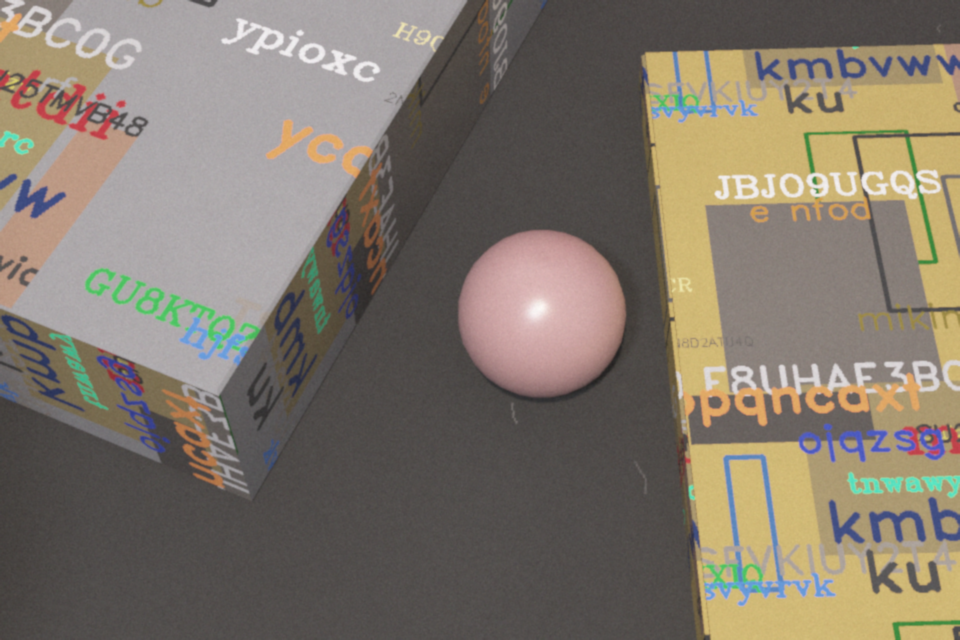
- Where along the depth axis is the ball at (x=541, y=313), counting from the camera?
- 34.0 cm
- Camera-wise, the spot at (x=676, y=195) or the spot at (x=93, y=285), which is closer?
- the spot at (x=93, y=285)
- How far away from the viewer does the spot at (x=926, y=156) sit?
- 39.3 cm
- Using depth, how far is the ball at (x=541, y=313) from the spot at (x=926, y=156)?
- 12.1 cm
